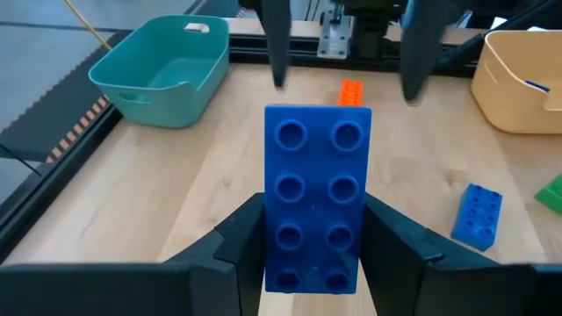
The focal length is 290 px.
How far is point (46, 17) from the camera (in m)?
2.819
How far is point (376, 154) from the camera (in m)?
0.361
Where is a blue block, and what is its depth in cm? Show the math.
Pixel: (317, 135)
Opposite edges: (264, 198), (364, 200)
Span in the image = √((364 - 264)² + (200 - 198)²) = 100 px
Real span ≈ 3.0 cm
Distance from the camera = focal length × real span / span in the image = 290 × 3.0 / 100 = 8.7 cm
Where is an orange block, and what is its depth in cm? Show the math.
Pixel: (352, 87)
Opposite edges: (340, 91), (361, 94)
Span in the image = √((361 - 340)² + (94 - 91)²) = 21 px
Real span ≈ 3.1 cm
Distance from the camera = focal length × real span / span in the image = 290 × 3.1 / 21 = 42.8 cm
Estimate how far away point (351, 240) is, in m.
0.088
